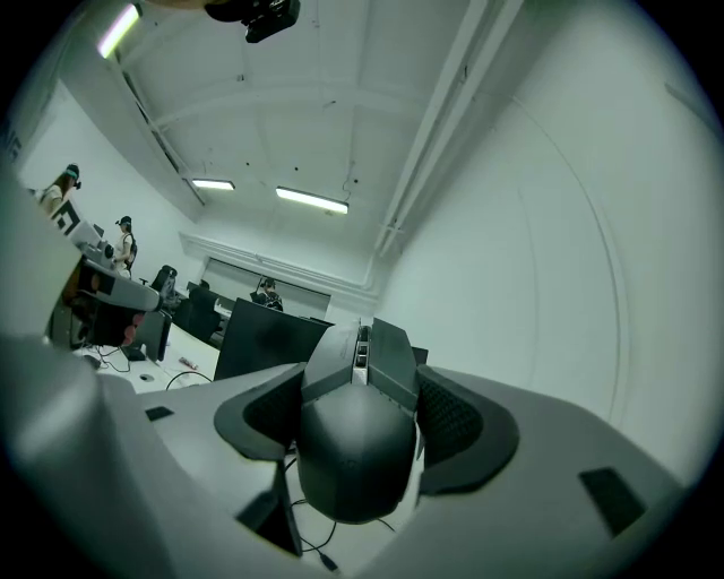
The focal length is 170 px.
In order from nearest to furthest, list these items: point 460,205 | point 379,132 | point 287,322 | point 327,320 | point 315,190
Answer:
point 287,322
point 460,205
point 379,132
point 315,190
point 327,320

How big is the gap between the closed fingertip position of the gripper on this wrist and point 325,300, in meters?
3.689

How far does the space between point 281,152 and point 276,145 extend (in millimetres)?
135

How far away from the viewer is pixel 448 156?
156.9cm

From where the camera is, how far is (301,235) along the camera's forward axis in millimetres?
3563

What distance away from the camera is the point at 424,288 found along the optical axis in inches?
63.74

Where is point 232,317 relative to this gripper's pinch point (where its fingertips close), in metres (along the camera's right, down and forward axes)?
(-0.386, 0.042, 0.338)

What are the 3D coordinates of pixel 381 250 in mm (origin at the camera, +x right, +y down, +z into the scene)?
(387, -698, 3317)

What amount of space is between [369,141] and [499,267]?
7.030 feet

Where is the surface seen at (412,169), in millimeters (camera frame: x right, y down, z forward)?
(494, -1151, 1463)

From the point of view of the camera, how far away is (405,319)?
6.223ft

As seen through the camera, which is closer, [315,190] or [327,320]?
[315,190]

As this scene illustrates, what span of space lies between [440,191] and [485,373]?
192.8 centimetres

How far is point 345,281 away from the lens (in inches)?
125.47

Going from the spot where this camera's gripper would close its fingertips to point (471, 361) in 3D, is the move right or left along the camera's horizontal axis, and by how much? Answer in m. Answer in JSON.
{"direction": "right", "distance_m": 0.557}

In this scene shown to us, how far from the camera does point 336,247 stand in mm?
3566

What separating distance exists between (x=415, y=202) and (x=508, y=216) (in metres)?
1.963

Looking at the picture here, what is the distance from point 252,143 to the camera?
2.009 m

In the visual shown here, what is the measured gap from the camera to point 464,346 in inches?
32.66

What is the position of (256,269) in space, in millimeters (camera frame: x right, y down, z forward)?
(-2416, -370, 3549)

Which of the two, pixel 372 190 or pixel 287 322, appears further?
pixel 372 190

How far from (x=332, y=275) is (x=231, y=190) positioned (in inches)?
127.66

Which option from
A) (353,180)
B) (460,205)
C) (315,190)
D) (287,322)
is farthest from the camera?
(315,190)

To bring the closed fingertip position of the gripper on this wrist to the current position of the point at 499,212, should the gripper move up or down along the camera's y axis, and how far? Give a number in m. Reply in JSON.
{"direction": "up", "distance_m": 0.463}

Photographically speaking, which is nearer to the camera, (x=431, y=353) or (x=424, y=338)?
(x=431, y=353)

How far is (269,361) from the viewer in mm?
428

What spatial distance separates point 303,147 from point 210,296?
2.345m
